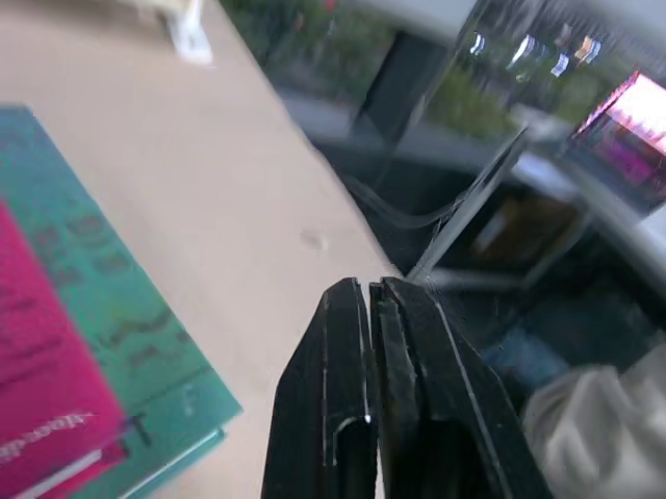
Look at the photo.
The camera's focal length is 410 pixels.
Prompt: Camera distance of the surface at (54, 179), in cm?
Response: Around 23.8 cm.

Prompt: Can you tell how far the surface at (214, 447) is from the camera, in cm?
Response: It's about 18.2 cm away.

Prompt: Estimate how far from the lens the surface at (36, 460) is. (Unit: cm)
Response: Roughly 12.4 cm from the viewpoint.

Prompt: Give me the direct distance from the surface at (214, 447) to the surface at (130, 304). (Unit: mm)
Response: approx 80 mm

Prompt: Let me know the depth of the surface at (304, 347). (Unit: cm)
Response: I'd estimate 7.4 cm.

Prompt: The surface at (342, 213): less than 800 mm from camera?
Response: yes

